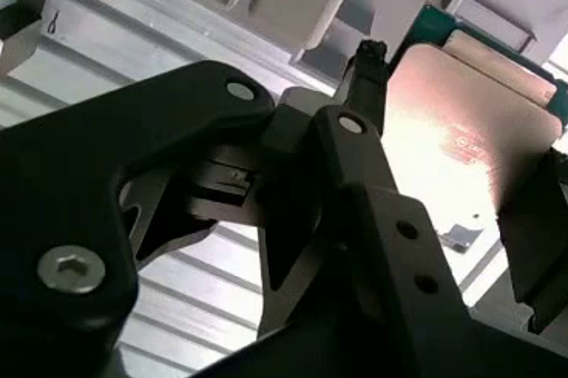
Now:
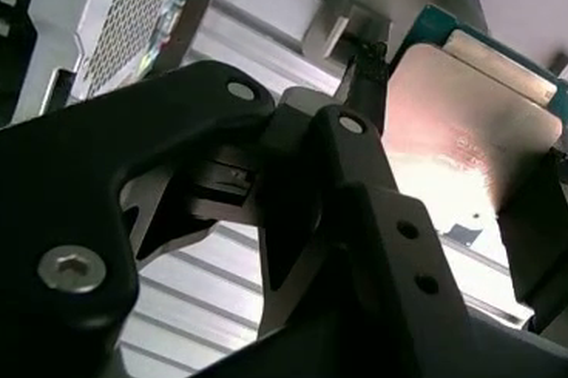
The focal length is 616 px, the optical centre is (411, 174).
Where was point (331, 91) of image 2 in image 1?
[214, 29]
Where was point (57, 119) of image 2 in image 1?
on the gripper
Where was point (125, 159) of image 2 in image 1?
on the gripper
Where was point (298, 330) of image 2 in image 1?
on the gripper
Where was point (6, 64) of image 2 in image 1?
out of view
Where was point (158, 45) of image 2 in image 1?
out of view
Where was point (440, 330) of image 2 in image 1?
on the gripper
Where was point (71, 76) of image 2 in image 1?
out of view
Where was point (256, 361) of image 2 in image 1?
on the gripper
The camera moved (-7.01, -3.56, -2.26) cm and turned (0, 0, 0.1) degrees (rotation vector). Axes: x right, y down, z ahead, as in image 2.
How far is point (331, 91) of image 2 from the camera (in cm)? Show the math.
Match in image 1: (214, 29)
Lens distortion: small
Corrected for the turn = (214, 29) rotated by (0, 0, -0.1) degrees = (214, 29)
Parallax in x = 214 - 331 = -117 px
Pixels from centre = 214 - 411 = -197 px
Depth = (focal length * move right - pixels from centre * move ahead) / parallax = (616 * (-7.01) - (-197) * (-2.26)) / (-117) = (-4318.16 - 445.22) / (-117) = -4763.38 / (-117) = 40.7 cm
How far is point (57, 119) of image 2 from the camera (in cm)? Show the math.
Match in image 1: it moves with the camera, so can't triangulate
Depth by eye ≈ 8.1 cm
